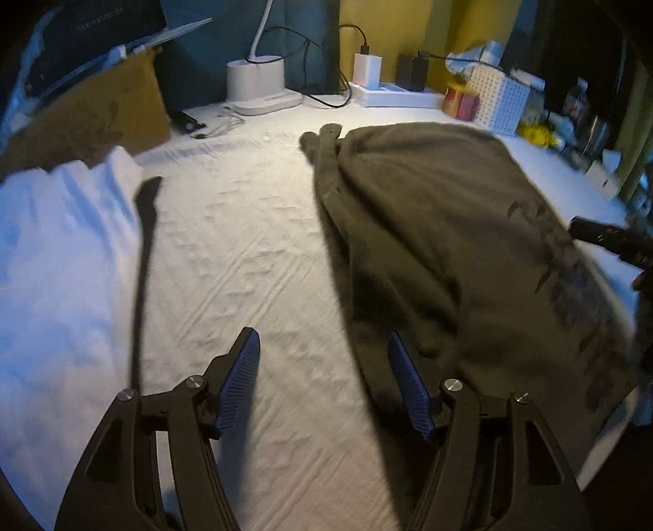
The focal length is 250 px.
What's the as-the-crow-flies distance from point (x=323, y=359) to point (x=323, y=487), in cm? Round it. ~6 centimetres
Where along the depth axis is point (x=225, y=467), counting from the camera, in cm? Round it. ~8 centimetres
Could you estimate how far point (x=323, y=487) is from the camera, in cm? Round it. ~8 centimetres
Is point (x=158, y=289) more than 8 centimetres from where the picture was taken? yes
